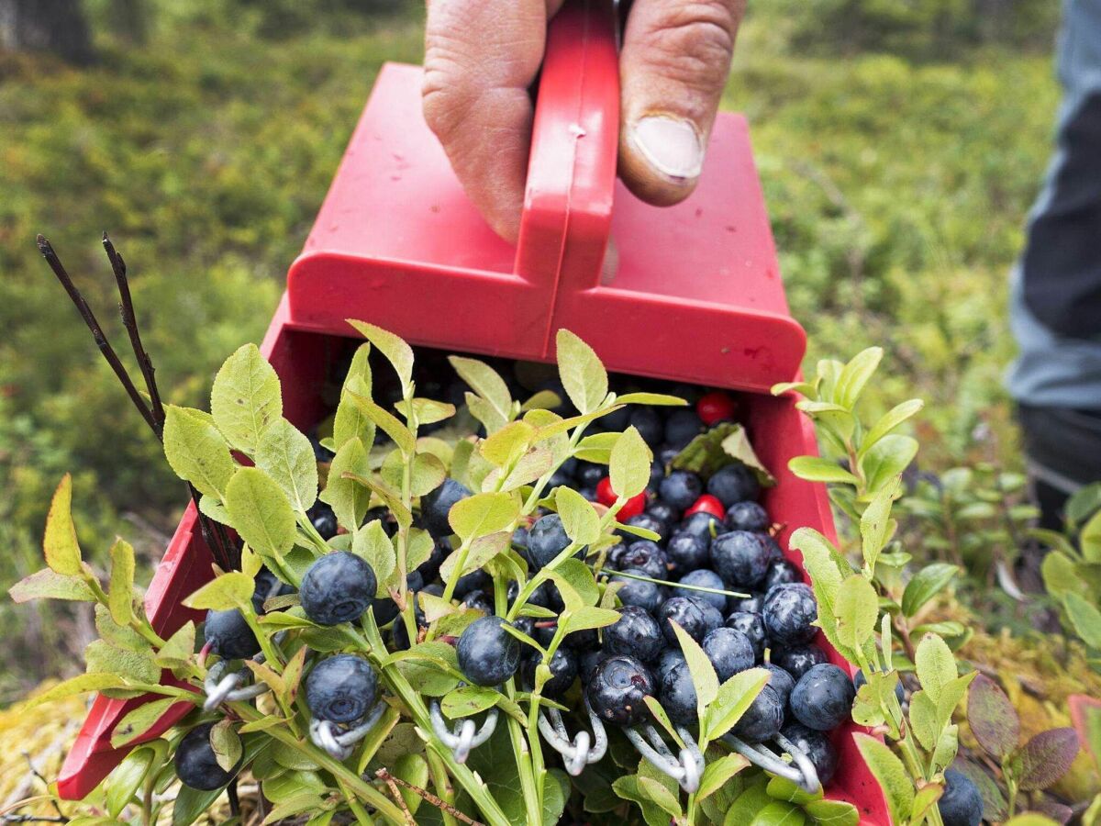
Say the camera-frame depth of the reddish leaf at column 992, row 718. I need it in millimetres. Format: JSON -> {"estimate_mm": 173}
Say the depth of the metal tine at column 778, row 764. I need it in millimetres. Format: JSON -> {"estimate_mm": 161}
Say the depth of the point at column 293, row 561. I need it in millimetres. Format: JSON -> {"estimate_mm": 165}
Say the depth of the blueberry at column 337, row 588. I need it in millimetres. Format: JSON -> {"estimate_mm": 154}
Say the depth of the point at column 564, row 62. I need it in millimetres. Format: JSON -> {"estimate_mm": 225}
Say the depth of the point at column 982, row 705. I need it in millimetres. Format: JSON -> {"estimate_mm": 174}
